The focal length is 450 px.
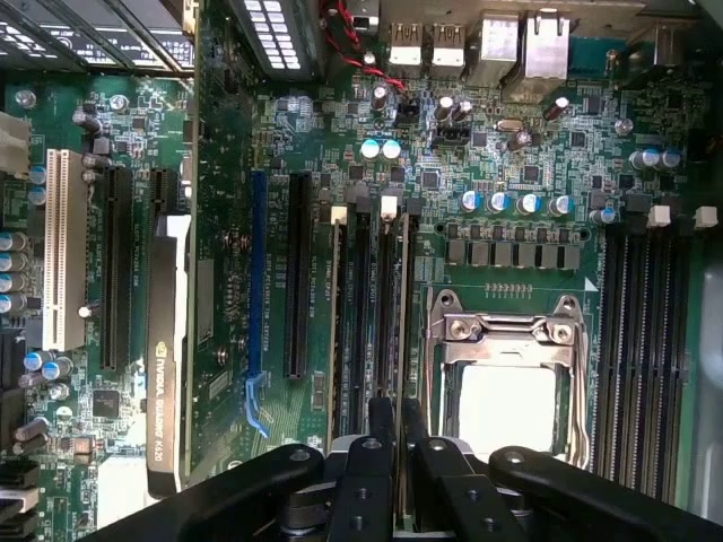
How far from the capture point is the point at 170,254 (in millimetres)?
132

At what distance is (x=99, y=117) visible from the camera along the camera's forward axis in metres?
0.199

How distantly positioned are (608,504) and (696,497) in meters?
0.173

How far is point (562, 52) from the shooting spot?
0.171m

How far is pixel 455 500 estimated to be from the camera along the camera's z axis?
0.082 meters

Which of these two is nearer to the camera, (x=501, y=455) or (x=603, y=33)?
(x=501, y=455)

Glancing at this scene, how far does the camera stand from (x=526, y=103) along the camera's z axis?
0.654ft

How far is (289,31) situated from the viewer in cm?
15.6

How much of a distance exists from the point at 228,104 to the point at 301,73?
2.01 inches

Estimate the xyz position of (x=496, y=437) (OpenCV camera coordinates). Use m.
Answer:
(0.061, 0.072, 0.198)

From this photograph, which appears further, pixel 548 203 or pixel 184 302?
pixel 548 203

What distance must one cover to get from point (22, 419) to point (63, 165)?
117 millimetres

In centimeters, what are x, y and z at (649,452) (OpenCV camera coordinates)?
(13.4, 8.2, 20.4)

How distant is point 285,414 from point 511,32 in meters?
0.187

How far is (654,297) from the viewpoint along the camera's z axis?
0.199 meters

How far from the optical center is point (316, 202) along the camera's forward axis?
201mm

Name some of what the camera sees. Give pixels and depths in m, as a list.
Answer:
- processor socket (506, 401): 0.198 m
- motherboard (226, 338): 0.162 m

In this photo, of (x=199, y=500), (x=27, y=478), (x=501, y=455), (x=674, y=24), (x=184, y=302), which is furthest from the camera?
(x=27, y=478)
